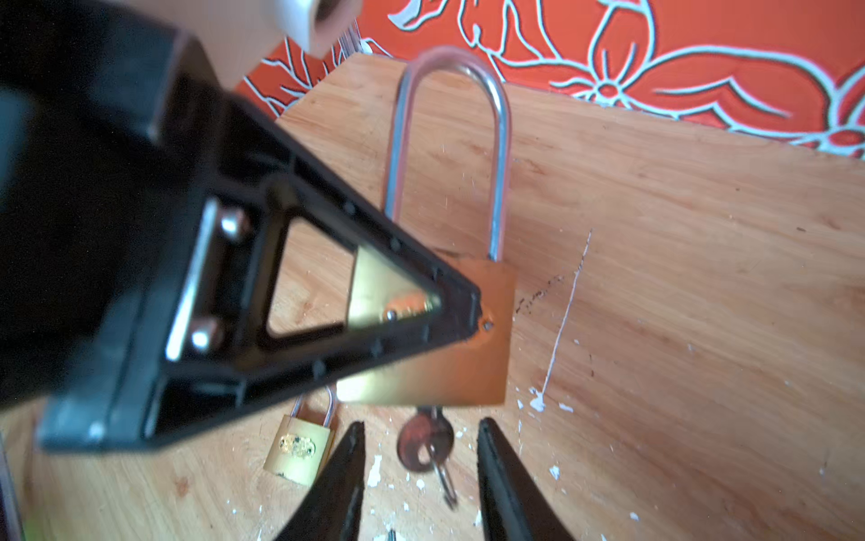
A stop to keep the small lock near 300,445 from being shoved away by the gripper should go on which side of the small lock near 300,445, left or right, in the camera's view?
Left.
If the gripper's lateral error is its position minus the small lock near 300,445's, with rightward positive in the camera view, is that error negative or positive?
Positive.
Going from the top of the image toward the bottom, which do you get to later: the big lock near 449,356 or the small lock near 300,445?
The small lock.
